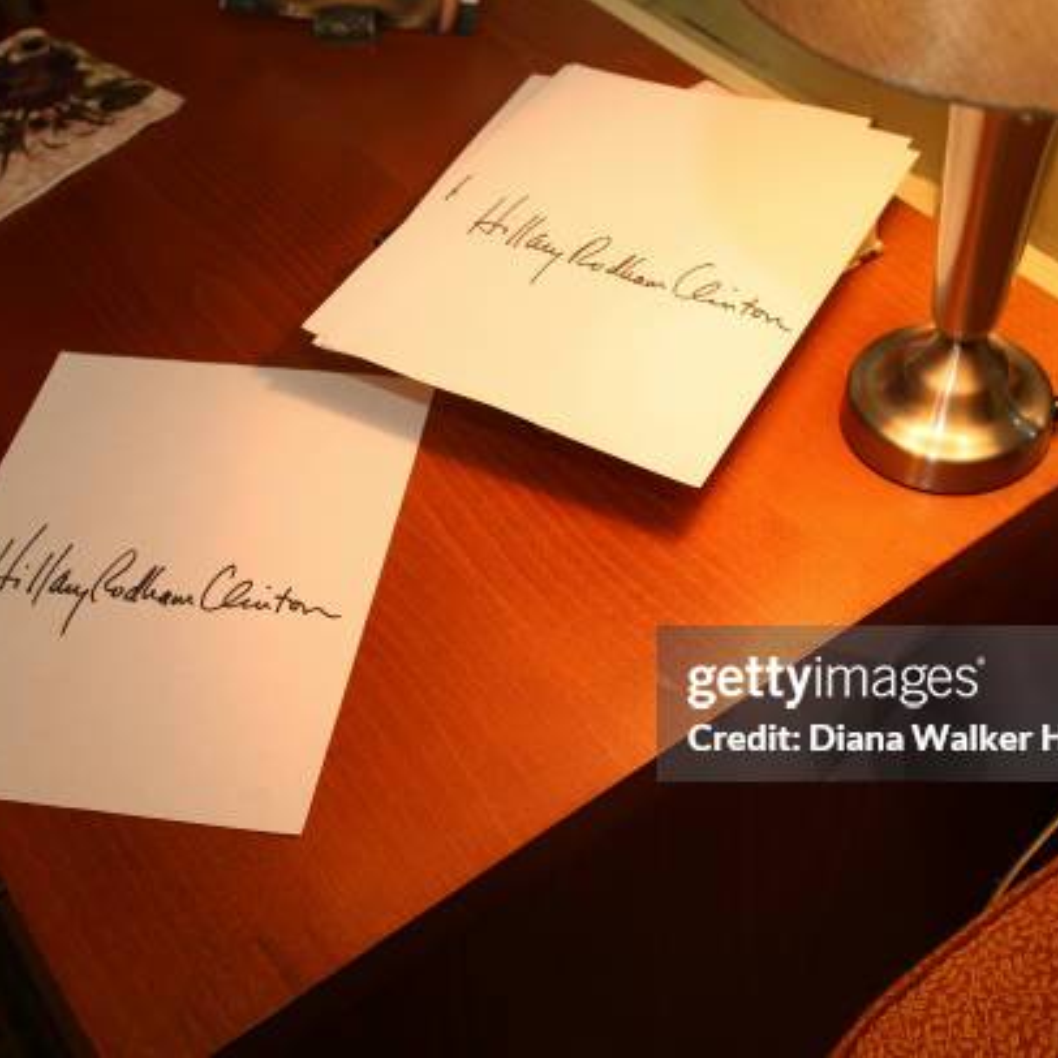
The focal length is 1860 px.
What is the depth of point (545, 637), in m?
0.94
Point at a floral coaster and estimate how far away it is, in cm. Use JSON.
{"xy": [11, 123], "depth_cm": 123.6}
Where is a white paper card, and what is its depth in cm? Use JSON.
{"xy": [624, 264], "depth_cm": 105.0}
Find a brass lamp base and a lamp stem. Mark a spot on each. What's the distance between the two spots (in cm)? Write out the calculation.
Brass lamp base: at (947, 410), depth: about 97.4 cm
Lamp stem: at (962, 358), depth: about 97.5 cm
Gap across the image: about 2.9 cm
Depth gap = 97.5 - 97.4 = 0.1 cm
Straight-line distance = sqrt(gap across the image^2 + depth gap^2) = sqrt(2.9^2 + 0.1^2) = 2.9 cm
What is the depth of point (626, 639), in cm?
93.6
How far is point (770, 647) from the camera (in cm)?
92.9
